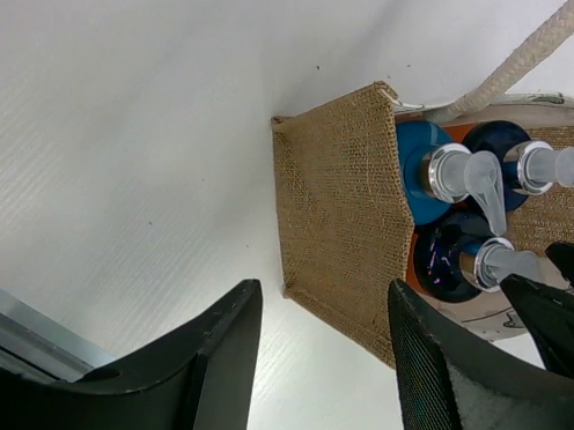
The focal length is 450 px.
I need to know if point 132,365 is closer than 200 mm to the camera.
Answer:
Yes
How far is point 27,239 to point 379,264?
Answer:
Around 228 mm
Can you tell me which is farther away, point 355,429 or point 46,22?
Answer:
Point 355,429
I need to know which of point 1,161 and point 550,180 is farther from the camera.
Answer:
Point 1,161
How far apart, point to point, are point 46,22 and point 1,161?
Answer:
Around 92 mm
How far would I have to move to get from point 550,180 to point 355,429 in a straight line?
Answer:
Around 287 mm
